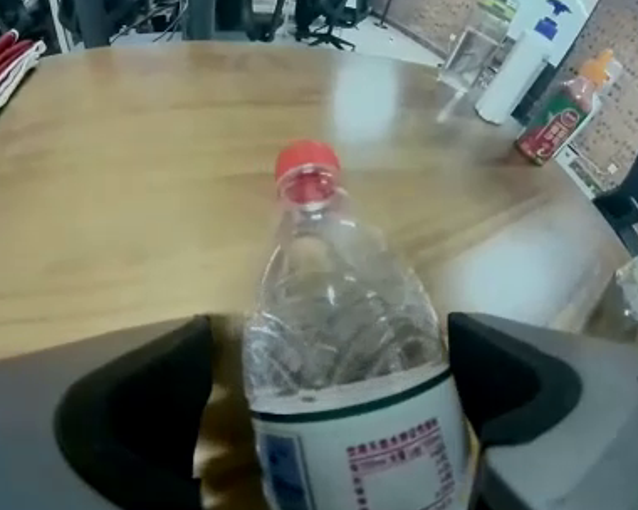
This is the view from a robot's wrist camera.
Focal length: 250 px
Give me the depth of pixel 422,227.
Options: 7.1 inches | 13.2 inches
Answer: 7.1 inches
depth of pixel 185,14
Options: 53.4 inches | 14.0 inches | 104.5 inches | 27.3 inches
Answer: 14.0 inches
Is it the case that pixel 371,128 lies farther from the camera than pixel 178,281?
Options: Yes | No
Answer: Yes
